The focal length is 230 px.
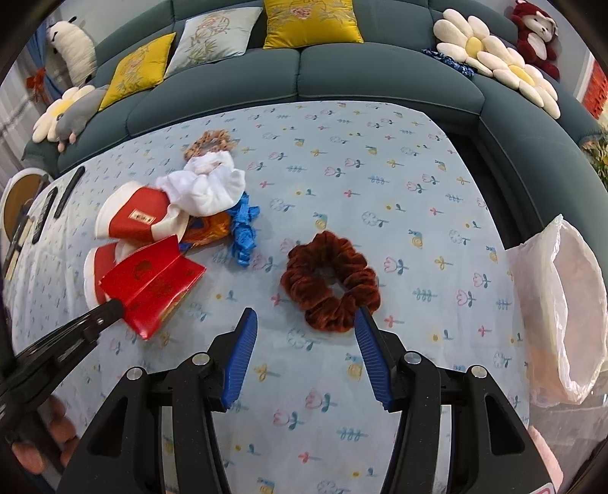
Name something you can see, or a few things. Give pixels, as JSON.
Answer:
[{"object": "bag", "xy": [562, 315]}]

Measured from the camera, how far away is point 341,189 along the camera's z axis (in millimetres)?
249

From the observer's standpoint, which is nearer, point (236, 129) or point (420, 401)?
point (420, 401)

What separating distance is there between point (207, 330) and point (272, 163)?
20.7 cm

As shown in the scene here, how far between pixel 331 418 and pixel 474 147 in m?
1.279

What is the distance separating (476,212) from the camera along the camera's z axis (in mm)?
224

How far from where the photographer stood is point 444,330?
17.2 centimetres

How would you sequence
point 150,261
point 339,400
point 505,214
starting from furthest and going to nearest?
point 505,214 → point 150,261 → point 339,400

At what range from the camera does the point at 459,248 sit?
20.6 cm

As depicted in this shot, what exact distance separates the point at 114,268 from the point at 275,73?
0.750 metres

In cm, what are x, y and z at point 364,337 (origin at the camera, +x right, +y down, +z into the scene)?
(2.8, 3.8, 10.3)

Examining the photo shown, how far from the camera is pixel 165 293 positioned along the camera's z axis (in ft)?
0.573

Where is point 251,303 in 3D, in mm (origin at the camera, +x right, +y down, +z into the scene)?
(-47, 41, 198)

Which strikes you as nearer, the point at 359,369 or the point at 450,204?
the point at 359,369

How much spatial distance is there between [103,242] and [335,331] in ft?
1.079

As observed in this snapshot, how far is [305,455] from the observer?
13.5 centimetres

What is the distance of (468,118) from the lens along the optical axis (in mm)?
602

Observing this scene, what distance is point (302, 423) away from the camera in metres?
0.149
